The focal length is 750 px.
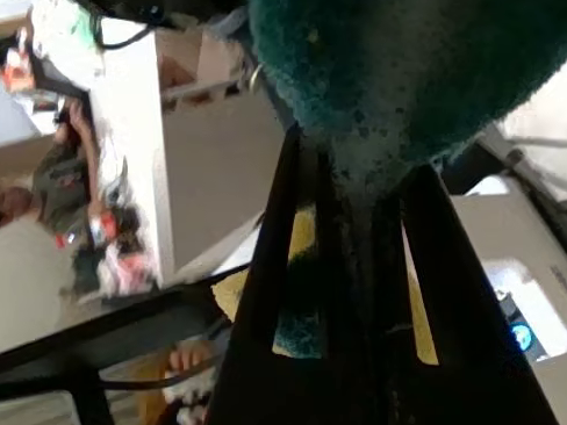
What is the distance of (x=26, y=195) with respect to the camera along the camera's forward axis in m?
2.75

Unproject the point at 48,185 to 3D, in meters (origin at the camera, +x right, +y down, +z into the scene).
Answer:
(-0.855, -0.105, 2.706)

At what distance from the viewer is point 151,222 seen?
1.69 meters

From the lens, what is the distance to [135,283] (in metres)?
1.76

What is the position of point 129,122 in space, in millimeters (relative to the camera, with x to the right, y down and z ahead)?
(-330, -195, 1586)

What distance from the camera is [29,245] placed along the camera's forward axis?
3.40m

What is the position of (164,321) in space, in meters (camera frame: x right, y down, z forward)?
(-0.050, 0.044, 0.314)

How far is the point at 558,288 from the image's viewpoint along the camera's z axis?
454 mm

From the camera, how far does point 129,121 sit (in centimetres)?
158.0

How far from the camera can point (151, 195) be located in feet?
5.33

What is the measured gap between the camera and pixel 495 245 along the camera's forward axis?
44.5cm

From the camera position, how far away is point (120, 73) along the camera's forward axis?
5.097 ft
